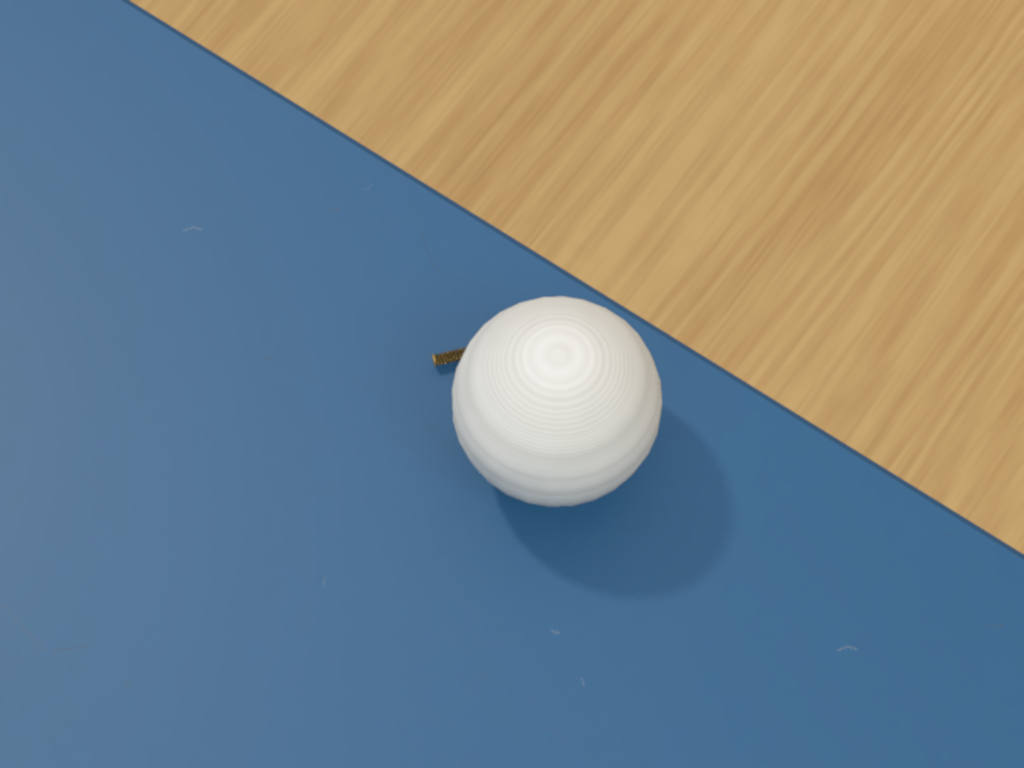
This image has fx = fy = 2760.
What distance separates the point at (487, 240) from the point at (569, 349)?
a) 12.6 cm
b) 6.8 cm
b
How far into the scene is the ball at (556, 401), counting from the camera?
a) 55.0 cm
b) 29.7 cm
a
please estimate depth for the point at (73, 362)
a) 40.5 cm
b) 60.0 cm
b
